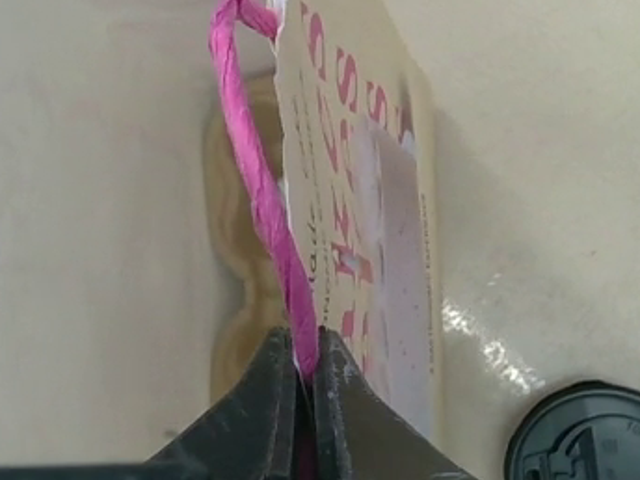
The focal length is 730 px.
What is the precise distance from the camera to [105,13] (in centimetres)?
28.3

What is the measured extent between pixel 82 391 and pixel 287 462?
0.215m

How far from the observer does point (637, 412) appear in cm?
34.5

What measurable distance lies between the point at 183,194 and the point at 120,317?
74 mm

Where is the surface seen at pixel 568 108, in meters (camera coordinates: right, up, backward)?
(0.134, 0.070, -0.396)

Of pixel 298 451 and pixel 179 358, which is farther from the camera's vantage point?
pixel 179 358

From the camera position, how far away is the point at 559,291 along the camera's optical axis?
1.254 feet

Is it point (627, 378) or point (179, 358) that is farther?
point (627, 378)

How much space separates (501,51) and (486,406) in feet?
0.635

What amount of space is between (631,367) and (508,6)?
20.6 cm

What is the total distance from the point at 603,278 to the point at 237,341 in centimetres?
19.2

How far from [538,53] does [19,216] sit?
11.28 inches

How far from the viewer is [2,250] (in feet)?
0.793

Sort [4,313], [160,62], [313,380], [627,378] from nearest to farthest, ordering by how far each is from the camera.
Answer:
1. [313,380]
2. [4,313]
3. [160,62]
4. [627,378]

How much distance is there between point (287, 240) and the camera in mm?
123

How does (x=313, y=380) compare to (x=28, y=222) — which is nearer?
(x=313, y=380)

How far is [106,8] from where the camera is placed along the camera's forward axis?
281 mm

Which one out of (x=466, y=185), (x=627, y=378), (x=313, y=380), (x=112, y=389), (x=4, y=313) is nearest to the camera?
(x=313, y=380)

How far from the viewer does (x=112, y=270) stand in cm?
30.1

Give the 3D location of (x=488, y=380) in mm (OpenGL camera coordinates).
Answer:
(88, -74, -382)

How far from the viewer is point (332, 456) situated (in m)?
0.082

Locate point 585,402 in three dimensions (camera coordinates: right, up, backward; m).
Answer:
(0.128, -0.079, -0.352)

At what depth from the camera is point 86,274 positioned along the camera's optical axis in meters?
0.284
